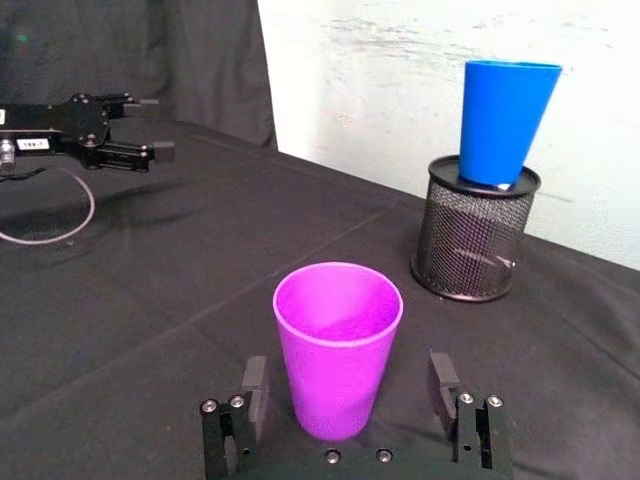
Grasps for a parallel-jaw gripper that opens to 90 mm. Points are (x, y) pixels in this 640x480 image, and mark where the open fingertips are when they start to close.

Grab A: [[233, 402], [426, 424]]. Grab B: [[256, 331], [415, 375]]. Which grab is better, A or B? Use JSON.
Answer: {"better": "B", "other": "slips"}

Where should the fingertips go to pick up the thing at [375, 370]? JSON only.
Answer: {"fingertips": [[256, 335], [415, 346]]}

